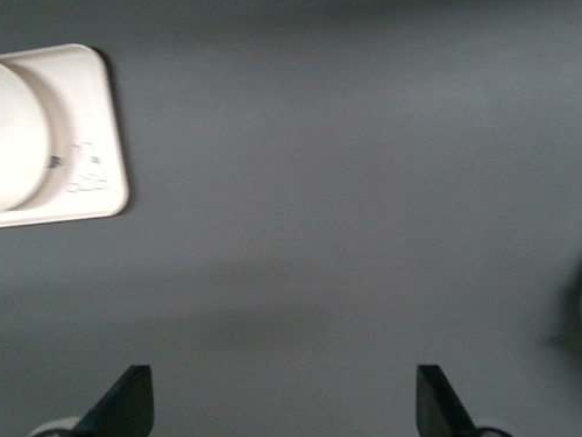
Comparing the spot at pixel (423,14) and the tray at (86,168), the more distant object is the tray at (86,168).
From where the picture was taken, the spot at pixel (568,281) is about 552 mm away.
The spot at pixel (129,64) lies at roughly 580 mm from the camera.
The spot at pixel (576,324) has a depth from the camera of 560 mm.
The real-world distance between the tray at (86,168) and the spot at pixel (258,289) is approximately 283 mm.
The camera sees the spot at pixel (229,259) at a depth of 609 mm.
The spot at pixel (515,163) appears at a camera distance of 535 mm.
